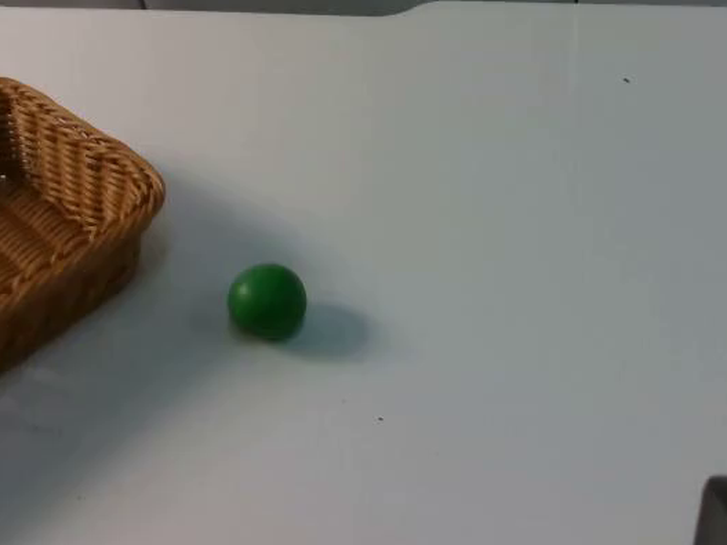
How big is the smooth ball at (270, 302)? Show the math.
Real size: about 4.5 cm
Endpoints: (226, 302), (306, 302)
Apparent size = 306 - 226 = 80 px
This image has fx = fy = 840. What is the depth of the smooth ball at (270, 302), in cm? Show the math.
Depth = focal length * real size / apparent size = 840 * 4.5 / 80 = 47.2 cm
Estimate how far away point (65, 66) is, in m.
0.69
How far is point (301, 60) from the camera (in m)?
0.70
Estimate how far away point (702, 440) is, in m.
0.45
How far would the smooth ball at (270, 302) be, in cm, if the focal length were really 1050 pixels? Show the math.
Depth = focal length * real size / apparent size = 1050 * 4.5 / 80 = 59.1 cm
